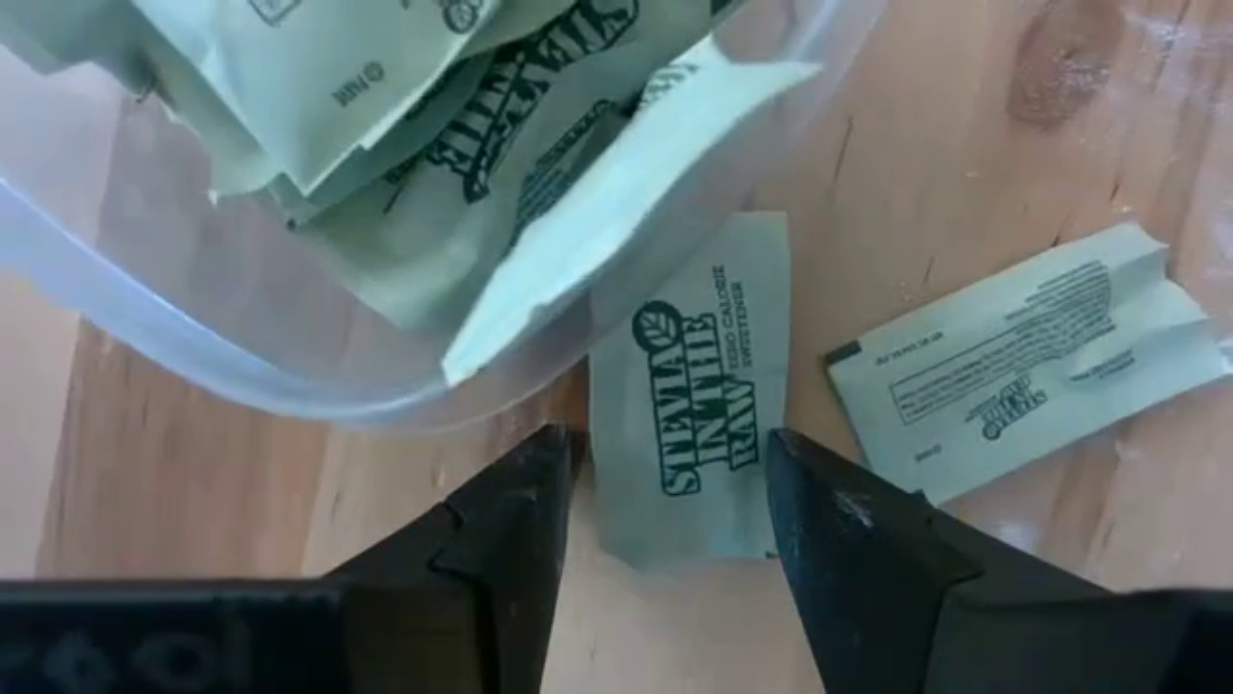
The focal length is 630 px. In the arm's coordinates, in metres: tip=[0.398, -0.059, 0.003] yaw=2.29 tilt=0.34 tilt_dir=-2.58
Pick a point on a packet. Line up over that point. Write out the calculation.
Packet: at (698, 394)
Where the gripper would land: (679, 461)
Gap right in the image: about 0.003 m
Gap up in the image: about 0.012 m
Image right, in the arm's axes = (cos(yaw), sin(yaw)) = (cos(2.29), sin(2.29)) = (-0.659, 0.752)
Image up, in the arm's axes = (-sin(yaw), cos(yaw)) = (-0.752, -0.659)
Move = gap right * image right + gap up * image up = 0.003 * (-0.659, 0.752) + 0.012 * (-0.752, -0.659) = (-0.011, -0.006) m
Goal = tip + move = (0.398, -0.059) + (-0.011, -0.006) = (0.387, -0.065) m
Length of the move = sqrt((-0.011)^2 + (-0.006)^2) = 0.013 m
Already lined up (within 0.02 m)? 0.013 < 0.02, so yes
